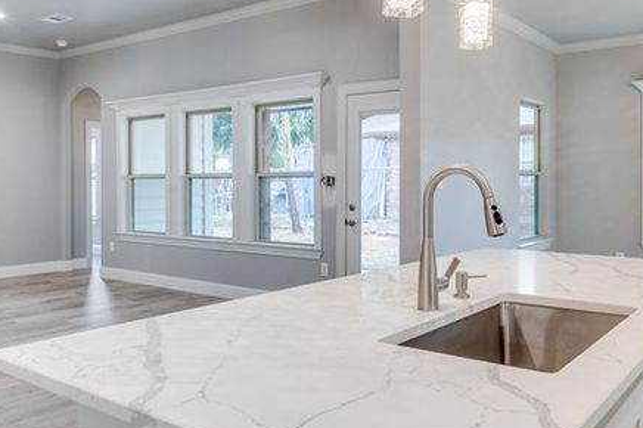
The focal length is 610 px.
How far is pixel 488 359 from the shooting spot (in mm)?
1939

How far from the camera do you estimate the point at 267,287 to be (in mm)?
6036

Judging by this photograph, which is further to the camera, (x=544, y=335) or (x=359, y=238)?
(x=359, y=238)

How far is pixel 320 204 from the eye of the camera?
556cm

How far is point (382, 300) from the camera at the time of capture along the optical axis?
1852mm

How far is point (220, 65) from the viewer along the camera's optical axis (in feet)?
20.5

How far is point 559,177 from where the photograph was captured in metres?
6.76

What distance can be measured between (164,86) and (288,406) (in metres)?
6.29

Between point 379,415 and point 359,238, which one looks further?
point 359,238

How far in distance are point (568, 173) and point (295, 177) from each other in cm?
309

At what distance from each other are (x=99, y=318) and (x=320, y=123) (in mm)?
2583

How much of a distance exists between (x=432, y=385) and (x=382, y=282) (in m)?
1.01

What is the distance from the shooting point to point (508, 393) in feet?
3.55

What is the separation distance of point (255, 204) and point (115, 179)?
7.77 feet

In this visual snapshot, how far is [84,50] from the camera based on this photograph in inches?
304

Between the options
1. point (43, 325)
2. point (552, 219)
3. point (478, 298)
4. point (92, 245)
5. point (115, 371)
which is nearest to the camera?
point (115, 371)

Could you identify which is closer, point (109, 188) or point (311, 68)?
point (311, 68)

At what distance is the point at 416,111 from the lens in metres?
4.24

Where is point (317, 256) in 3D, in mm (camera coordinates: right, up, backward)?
(-32, -367, -5579)

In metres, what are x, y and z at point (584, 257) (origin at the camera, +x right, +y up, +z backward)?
(1.18, -0.19, -2.76)

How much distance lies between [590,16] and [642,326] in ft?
15.6

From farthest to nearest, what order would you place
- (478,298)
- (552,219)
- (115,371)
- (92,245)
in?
(92,245), (552,219), (478,298), (115,371)

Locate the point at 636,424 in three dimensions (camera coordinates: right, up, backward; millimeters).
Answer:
(692, -458, -1365)
